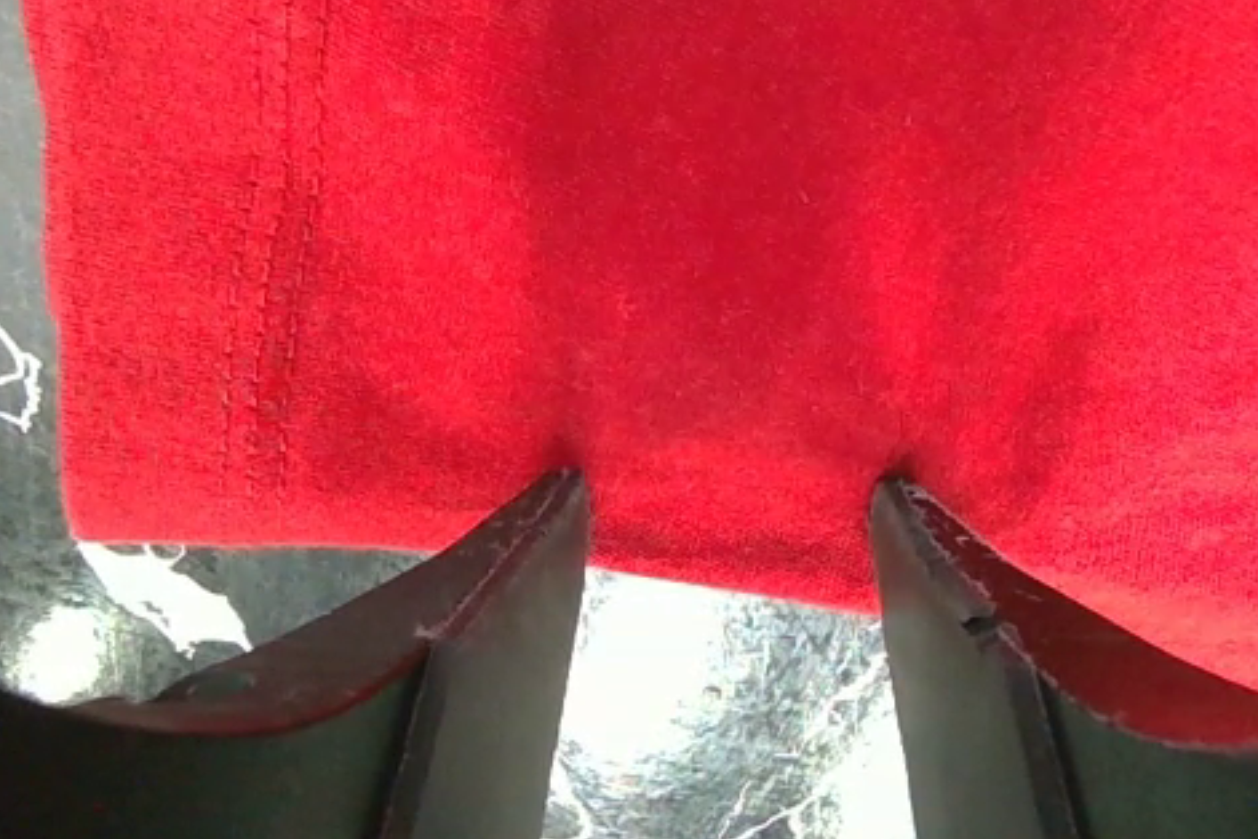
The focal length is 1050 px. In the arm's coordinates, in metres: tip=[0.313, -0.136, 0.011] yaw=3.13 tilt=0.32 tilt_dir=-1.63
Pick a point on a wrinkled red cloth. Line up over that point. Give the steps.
Wrinkled red cloth: pixel (1051, 116)
Going straight down, the gripper lands at: (725, 502)
Offset right in the image ≈ 0.037 m
Offset up in the image ≈ 0.057 m
Image right, in the arm's axes = (cos(yaw), sin(yaw)) = (cos(3.13), sin(3.13)) = (-1.000, 0.012)
Image up, in the arm's axes = (-sin(yaw), cos(yaw)) = (-0.012, -1.000)
Move = offset right × image right + offset up × image up = 0.037 × (-1.000, 0.012) + 0.057 × (-0.012, -1.000) = (-0.038, -0.057) m
Target = tip + move = (0.313, -0.136) + (-0.038, -0.057) = (0.275, -0.193) m
Distance to move = √((-0.038)² + (-0.057)²) = 0.069 m
Lined up to begin with (within 0.02 m)? 0.069 ≥ 0.02, so no
